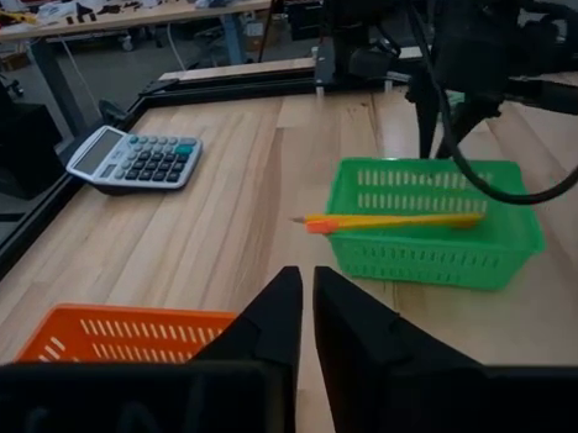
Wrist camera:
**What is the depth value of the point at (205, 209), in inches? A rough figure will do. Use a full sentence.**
Seen from the camera, the point at (205, 209) lies at a depth of 18 inches.

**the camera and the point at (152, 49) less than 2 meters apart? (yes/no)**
No.

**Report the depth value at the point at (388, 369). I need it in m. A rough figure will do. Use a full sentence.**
The point at (388, 369) lies at roughly 0.06 meters from the camera.

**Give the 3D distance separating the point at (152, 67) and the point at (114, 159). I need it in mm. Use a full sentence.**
The point at (114, 159) lies at a distance from the point at (152, 67) of about 3245 millimeters.

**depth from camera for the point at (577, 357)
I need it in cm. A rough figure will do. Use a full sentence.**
The estimated depth of the point at (577, 357) from the camera is 26 centimeters.

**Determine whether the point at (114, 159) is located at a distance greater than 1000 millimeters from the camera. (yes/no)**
No.

